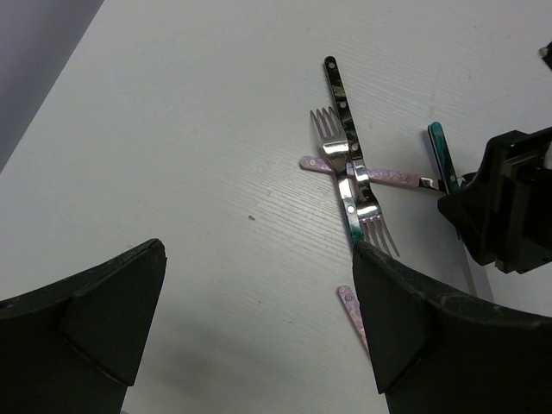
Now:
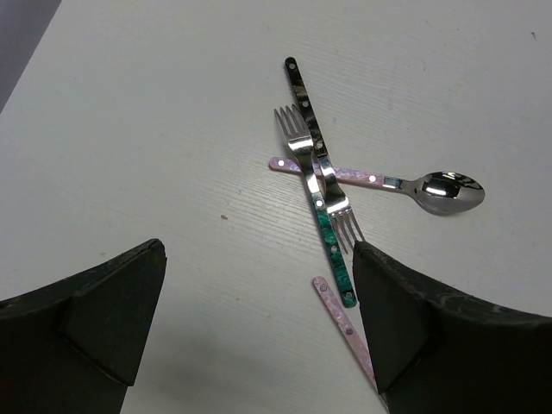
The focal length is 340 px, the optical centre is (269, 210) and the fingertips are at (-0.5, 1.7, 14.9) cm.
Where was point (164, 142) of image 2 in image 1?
[196, 139]
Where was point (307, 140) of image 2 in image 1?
[343, 144]
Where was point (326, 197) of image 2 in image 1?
[358, 203]
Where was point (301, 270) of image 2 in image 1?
[326, 277]
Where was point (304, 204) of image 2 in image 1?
[334, 210]
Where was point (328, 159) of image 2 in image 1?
[362, 163]
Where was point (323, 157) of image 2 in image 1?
[357, 160]
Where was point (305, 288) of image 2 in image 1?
[330, 296]
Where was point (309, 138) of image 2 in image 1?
[344, 143]
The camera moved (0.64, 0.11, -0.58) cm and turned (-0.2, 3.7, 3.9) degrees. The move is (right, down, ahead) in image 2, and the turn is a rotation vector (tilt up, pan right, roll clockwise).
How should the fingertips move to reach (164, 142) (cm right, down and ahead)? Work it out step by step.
Same point in image 1: (196, 139)
Lens distortion: small
Without the rotation = (196, 139) rotated by (0.2, -3.7, -3.9) degrees = (168, 143)
Parallax in x = 168 - 164 = 4 px, too small to triangulate
Depth by eye ~ 34.2 cm
Right of the camera = (x - centre x) * depth / focal length = (164 - 269) * 34.2 / 340 = -10.6 cm
Down from the camera = (y - centre y) * depth / focal length = (142 - 210) * 34.2 / 340 = -6.8 cm
Offset = (right, down, depth) - fingertips = (-10.6, -6.8, 34.2) - (-0.5, 1.7, 14.9) = (-10.1, -8.5, 19.3) cm
Would closing now pinch that exact spot? no
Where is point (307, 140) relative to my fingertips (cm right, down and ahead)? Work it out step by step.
Same point in image 1: (343, 144)
Lens distortion: small
Without the rotation = (343, 144) rotated by (0.2, -3.7, -3.9) degrees = (316, 139)
Parallax in x = 316 - 307 = 9 px, too small to triangulate
Depth by eye ~ 33.0 cm
Right of the camera = (x - centre x) * depth / focal length = (307 - 269) * 33.0 / 340 = 3.7 cm
Down from the camera = (y - centre y) * depth / focal length = (140 - 210) * 33.0 / 340 = -6.8 cm
Offset = (right, down, depth) - fingertips = (3.7, -6.8, 33.0) - (-0.5, 1.7, 14.9) = (4.2, -8.5, 18.1) cm
Would closing now pinch that exact spot? no
